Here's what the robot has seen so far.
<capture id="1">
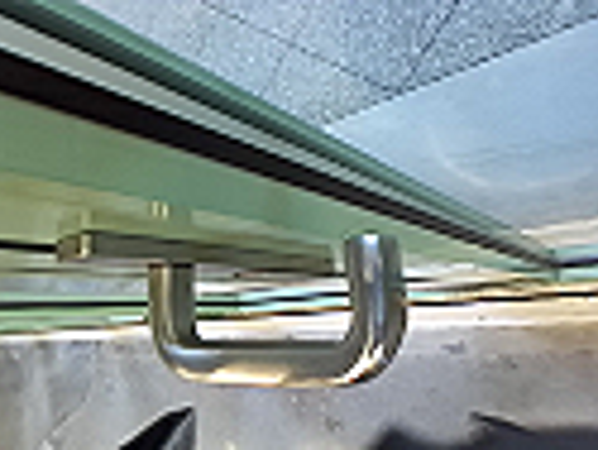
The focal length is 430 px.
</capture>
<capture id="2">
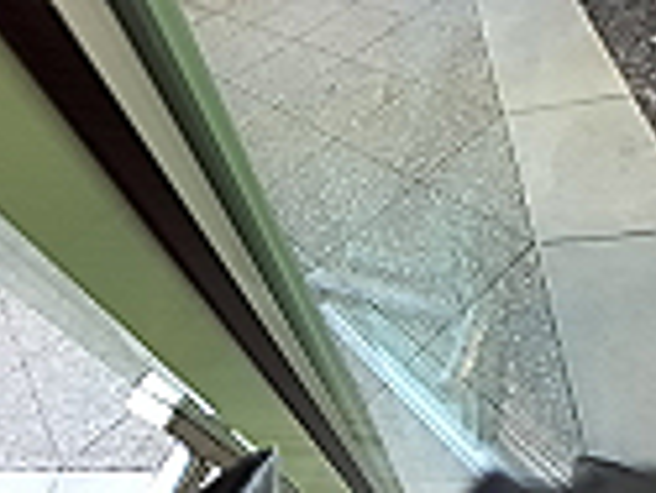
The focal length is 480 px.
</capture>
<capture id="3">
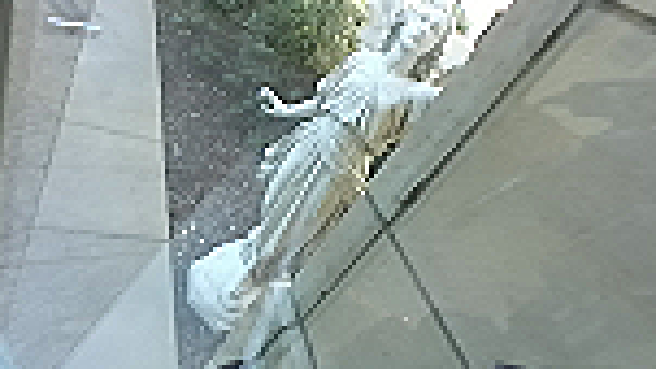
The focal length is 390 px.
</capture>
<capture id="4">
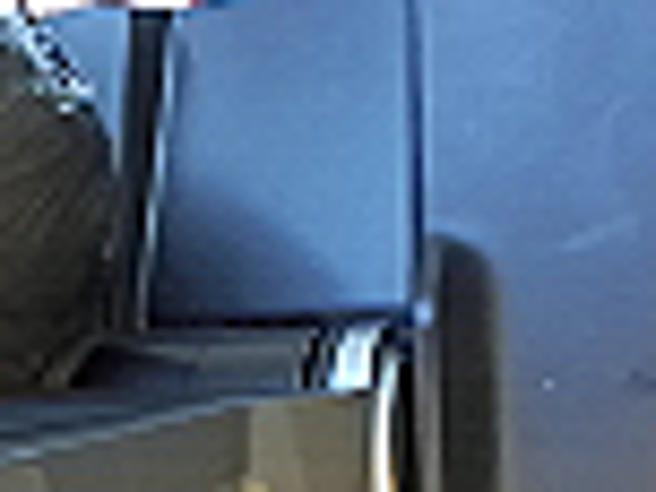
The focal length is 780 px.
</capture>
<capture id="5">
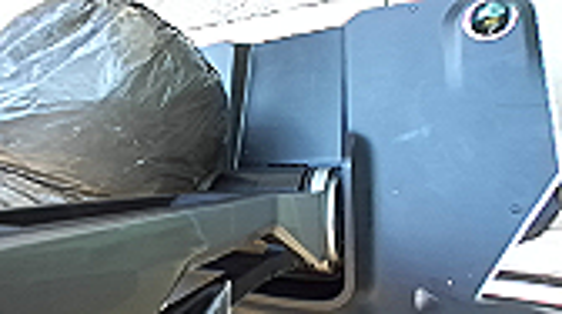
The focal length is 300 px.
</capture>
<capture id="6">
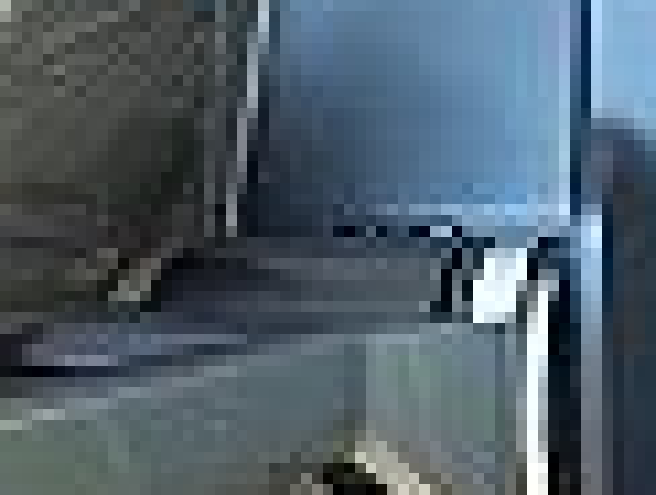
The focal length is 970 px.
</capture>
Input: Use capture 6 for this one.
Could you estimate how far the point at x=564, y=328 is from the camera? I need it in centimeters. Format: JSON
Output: {"estimate_cm": 36.5}
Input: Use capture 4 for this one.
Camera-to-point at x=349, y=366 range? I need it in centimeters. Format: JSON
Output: {"estimate_cm": 33.9}
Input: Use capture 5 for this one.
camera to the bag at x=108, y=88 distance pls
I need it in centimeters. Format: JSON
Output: {"estimate_cm": 26.5}
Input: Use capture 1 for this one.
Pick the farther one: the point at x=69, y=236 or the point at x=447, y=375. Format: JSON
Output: {"estimate": "point at x=447, y=375"}
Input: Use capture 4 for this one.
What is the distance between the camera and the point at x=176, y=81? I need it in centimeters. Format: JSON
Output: {"estimate_cm": 58.5}
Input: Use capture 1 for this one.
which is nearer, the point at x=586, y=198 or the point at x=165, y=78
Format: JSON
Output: {"estimate": "point at x=165, y=78"}
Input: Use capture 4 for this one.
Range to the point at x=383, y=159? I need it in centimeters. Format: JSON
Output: {"estimate_cm": 49.1}
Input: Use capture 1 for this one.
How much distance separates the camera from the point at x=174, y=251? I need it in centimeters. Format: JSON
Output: {"estimate_cm": 21.4}
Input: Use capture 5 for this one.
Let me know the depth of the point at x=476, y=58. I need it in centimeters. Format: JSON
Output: {"estimate_cm": 38.1}
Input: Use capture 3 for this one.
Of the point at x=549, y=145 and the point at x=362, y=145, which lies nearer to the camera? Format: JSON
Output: {"estimate": "point at x=549, y=145"}
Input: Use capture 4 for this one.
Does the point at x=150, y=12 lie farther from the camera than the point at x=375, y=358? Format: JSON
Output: {"estimate": true}
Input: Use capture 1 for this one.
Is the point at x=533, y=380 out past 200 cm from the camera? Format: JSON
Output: {"estimate": false}
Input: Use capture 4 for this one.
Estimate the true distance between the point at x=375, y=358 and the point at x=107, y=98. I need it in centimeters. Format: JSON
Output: {"estimate_cm": 32.0}
